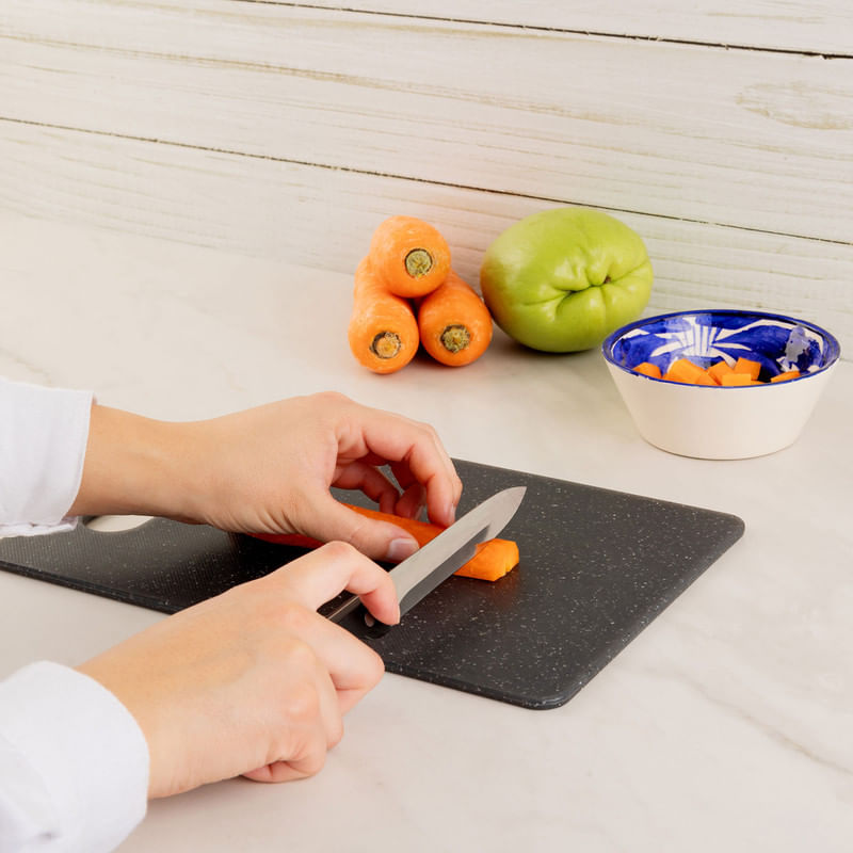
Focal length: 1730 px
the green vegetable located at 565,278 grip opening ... 10 cm
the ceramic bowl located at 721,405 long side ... 11 cm
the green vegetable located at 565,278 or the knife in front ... the knife
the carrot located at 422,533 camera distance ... 79 cm
